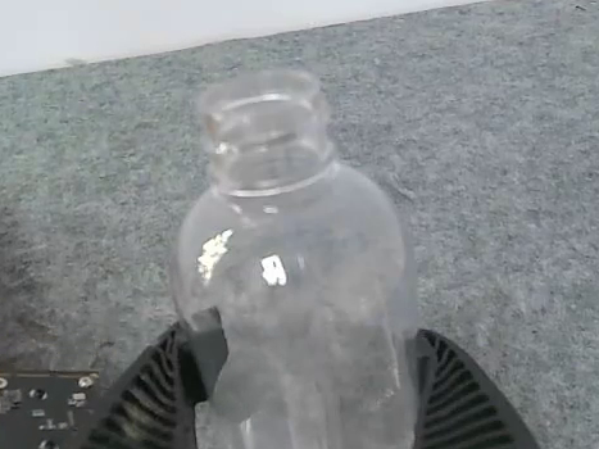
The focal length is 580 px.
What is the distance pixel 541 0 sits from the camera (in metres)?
0.54

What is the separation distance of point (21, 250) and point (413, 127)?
26.3 centimetres

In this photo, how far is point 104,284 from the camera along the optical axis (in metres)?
0.32

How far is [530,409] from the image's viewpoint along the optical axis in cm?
26.0

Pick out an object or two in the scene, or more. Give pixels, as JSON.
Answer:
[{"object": "uncapped bottle", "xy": [293, 253]}]

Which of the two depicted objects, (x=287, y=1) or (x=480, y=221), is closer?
(x=480, y=221)

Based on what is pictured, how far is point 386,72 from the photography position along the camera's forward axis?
1.509ft

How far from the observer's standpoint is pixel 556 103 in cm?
42.2

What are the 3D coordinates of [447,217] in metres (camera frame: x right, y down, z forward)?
(0.089, -0.004, 0.346)

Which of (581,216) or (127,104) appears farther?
(127,104)

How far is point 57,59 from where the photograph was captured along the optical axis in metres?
0.48

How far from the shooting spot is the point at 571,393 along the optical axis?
0.866ft

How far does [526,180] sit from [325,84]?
0.17m

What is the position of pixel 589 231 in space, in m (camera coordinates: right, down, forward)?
(0.171, 0.004, 0.333)

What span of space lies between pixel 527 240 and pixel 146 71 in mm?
321

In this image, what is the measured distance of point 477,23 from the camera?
510 millimetres

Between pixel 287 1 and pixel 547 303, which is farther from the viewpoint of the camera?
pixel 287 1

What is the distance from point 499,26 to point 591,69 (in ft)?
0.31
